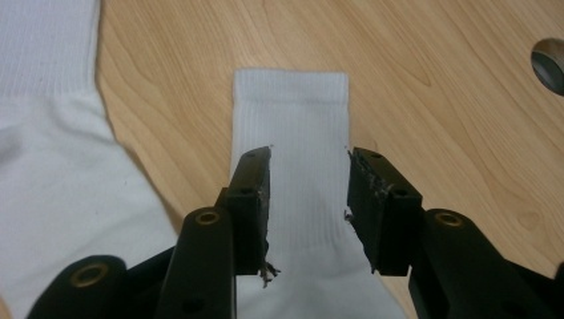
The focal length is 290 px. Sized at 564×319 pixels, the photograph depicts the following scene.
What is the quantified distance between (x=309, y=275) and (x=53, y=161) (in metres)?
0.149

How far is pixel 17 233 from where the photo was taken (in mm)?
142

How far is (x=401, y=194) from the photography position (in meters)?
0.074

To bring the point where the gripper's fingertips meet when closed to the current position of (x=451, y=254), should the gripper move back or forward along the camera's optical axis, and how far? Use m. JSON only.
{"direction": "back", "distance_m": 0.054}

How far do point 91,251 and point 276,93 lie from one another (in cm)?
13.1

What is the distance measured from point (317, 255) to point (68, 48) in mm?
186

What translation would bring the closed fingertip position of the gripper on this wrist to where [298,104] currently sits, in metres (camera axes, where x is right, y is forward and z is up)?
(0.002, 0.068, 0.041)

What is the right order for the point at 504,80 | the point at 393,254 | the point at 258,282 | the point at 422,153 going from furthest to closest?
the point at 504,80
the point at 422,153
the point at 258,282
the point at 393,254

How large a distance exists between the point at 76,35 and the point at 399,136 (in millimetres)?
206

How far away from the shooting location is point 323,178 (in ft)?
0.563

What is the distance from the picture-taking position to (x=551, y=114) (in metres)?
0.203

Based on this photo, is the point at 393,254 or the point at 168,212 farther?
the point at 168,212

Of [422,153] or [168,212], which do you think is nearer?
[168,212]

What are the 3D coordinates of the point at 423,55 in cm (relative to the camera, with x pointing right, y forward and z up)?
(10.0, 20.2, 7.3)

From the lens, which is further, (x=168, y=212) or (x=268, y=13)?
(x=268, y=13)

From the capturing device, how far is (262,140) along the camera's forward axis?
0.172 meters

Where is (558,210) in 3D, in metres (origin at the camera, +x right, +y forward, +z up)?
(0.179, 0.186, -0.033)

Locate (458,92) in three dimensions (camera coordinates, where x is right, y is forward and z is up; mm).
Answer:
(122, 198, 46)

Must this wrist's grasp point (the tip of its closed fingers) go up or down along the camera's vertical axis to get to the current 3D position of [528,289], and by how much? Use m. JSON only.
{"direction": "down", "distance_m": 0.016}

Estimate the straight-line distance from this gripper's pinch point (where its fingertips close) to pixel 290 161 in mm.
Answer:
59

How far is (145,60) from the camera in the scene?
175 mm

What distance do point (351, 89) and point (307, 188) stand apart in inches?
2.81

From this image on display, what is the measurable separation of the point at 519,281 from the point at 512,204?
0.167 meters

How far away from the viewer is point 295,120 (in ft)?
0.583

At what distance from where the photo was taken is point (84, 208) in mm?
148

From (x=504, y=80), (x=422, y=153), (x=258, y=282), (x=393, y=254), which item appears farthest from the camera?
(x=504, y=80)

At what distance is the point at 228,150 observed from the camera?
0.551ft
